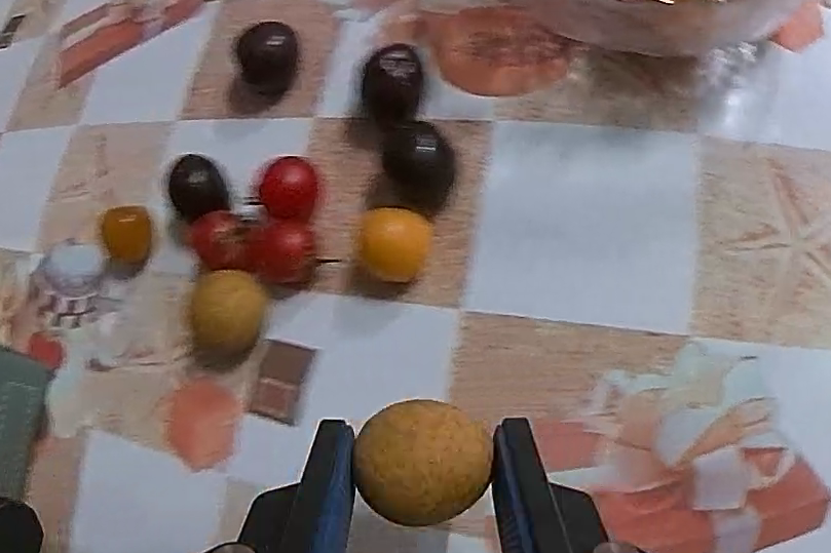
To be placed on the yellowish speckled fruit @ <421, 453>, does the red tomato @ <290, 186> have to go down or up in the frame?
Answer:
down
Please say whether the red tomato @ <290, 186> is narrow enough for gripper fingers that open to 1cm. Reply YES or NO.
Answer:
NO
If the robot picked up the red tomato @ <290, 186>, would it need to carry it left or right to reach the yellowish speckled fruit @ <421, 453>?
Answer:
right
